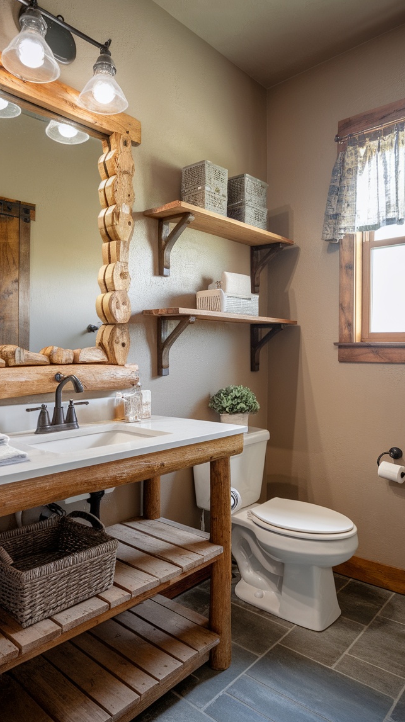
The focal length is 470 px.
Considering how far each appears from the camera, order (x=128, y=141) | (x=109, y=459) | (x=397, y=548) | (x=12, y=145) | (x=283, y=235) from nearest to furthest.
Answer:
1. (x=109, y=459)
2. (x=12, y=145)
3. (x=128, y=141)
4. (x=397, y=548)
5. (x=283, y=235)

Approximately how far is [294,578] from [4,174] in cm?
197

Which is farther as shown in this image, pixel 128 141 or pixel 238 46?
pixel 238 46

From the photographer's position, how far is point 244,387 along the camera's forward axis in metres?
2.56

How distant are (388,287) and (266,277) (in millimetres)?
742

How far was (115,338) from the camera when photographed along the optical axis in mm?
1917

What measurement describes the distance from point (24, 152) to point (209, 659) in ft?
6.46

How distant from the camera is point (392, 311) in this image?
2473 mm

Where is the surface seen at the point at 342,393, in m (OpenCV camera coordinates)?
(0.76, 0.18, 2.57)

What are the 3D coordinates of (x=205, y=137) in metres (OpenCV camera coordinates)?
(0.02, -1.16, 2.46)

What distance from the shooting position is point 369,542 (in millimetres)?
2442

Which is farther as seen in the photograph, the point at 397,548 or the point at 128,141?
the point at 397,548

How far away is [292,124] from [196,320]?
4.50 ft

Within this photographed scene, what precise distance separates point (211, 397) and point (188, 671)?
1260 millimetres

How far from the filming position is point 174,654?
1540 millimetres

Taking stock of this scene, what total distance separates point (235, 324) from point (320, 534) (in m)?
1.22

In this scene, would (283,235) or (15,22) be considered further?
(283,235)

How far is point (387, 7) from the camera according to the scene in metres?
2.24

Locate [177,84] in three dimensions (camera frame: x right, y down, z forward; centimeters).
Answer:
(-12, -134, 229)

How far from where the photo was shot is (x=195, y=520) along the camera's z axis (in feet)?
7.77

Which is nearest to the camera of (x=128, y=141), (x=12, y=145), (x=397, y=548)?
(x=12, y=145)

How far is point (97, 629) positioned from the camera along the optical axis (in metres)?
1.66

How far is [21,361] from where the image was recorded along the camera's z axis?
1.62m
